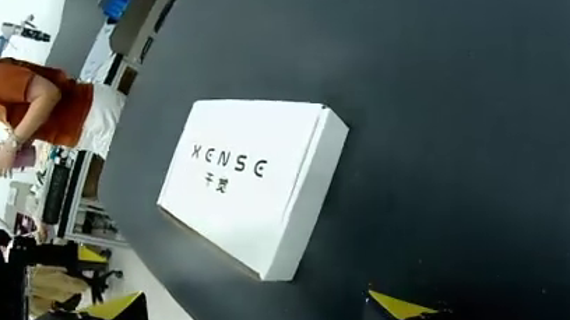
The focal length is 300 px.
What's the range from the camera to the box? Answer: 24.1 cm
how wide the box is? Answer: 13.5 cm
